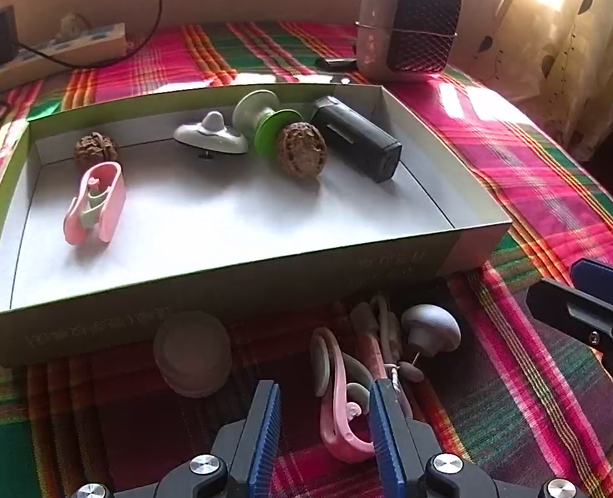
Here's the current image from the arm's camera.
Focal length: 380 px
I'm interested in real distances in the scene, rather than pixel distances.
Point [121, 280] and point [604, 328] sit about 19.7 cm from each other.
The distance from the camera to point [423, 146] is 22.8 cm.
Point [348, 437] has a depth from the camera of 11.2 cm.
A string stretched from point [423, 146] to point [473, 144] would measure 10.7 cm.
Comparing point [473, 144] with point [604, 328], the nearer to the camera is point [604, 328].
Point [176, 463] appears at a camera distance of 11.0 cm.
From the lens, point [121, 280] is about 15.5 cm away.
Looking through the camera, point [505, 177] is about 27.0 cm away.
